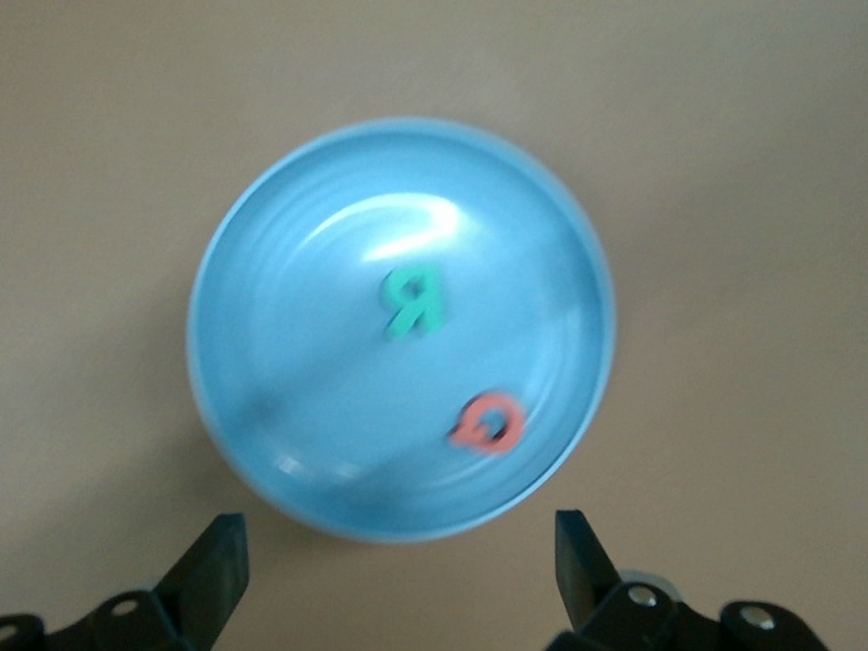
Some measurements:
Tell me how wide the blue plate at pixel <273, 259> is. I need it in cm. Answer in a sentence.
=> My estimate is 19.7 cm.
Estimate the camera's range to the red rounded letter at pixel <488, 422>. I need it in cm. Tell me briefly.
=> Close to 27.4 cm.
